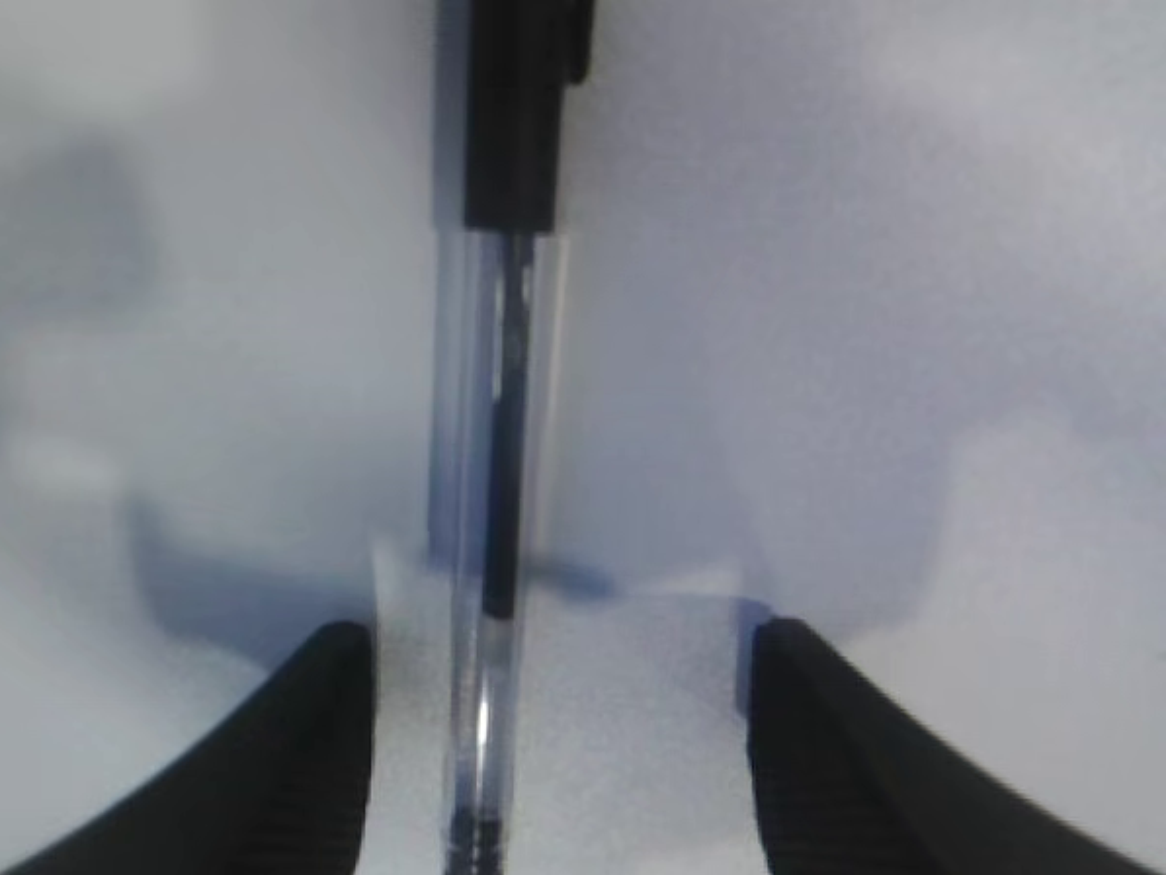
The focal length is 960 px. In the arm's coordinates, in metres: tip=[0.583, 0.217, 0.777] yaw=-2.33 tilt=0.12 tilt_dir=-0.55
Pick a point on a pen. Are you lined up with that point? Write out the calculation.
Pen: at (497, 491)
Where the gripper would land: (560, 683)
Offset right in the image ≈ -0.008 m
Offset up in the image ≈ 0.026 m
Image right, in the arm's axes = (cos(yaw), sin(yaw)) = (cos(-2.33), sin(-2.33)) = (-0.688, -0.725)
Image up, in the arm's axes = (-sin(yaw), cos(yaw)) = (0.725, -0.688)
Move = offset right · image right + offset up · image up = -0.008 · (-0.688, -0.725) + 0.026 · (0.725, -0.688) = (0.024, -0.012) m
Goal = tip + move = (0.583, 0.217) + (0.024, -0.012) = (0.607, 0.205) m
Length of the move = √(0.024² + (-0.012)²) = 0.027 m
Lined up (within 0.02 m)? 0.027 ≥ 0.02, so no
